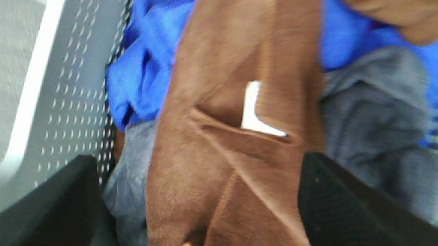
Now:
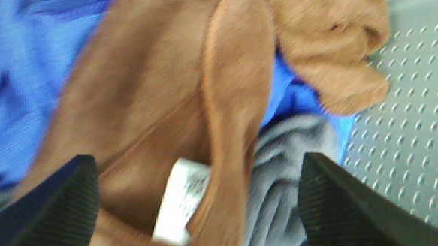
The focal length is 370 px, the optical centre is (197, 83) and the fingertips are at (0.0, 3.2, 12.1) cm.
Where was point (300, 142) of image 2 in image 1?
[378, 69]
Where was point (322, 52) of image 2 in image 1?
out of view
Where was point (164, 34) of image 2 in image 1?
[235, 3]
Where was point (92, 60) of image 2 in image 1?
[190, 29]
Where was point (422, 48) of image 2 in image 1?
out of view
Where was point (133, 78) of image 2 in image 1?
[219, 35]
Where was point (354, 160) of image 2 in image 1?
out of view
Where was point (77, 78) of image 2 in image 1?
[182, 42]
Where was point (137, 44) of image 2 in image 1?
[218, 13]
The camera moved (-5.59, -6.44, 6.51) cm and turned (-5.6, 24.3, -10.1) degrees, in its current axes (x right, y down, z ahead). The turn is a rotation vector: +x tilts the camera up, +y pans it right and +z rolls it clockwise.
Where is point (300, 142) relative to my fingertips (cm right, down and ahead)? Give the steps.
In image 1: (378, 69)
Lens distortion: small
Corrected for the turn = (378, 69) rotated by (5.6, -24.3, 10.1) degrees = (212, 51)
Shift in y = 51 - 142 = -91 px
Pixels from centre = 51 - 83 = -32 px
Depth = (focal length * move down - pixels from centre * move ahead) / shift = (370 * (-6.44) - (-32) * 6.51) / (-91) = (-2382.8 - (-208.32)) / (-91) = -2174.48 / (-91) = 23.9 cm
Right of the camera = (x - centre x) * depth / focal length = (300 - 197) * 23.9 / 370 = 6.7 cm
Down from the camera = (y - centre y) * depth / focal length = (142 - 83) * 23.9 / 370 = 3.8 cm
From the fingertips = (right, down, depth) - fingertips = (6.7, 3.8, 23.9) - (0.0, 3.2, 12.1) = (6.7, 0.6, 11.8) cm
Between the fingers? no
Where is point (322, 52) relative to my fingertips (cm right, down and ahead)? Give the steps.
In image 1: out of view, so can't triangulate
Estimated depth ≈ 23.0 cm
Right of the camera = (x - centre x) * depth / focal length = (322 - 197) * 23.0 / 370 = 7.8 cm
Down from the camera = (y - centre y) * depth / focal length = (52 - 83) * 23.0 / 370 = -1.9 cm
From the fingertips = (right, down, depth) - fingertips = (7.8, -1.9, 23.0) - (0.0, 3.2, 12.1) = (7.8, -5.1, 10.9) cm
Between the fingers? no
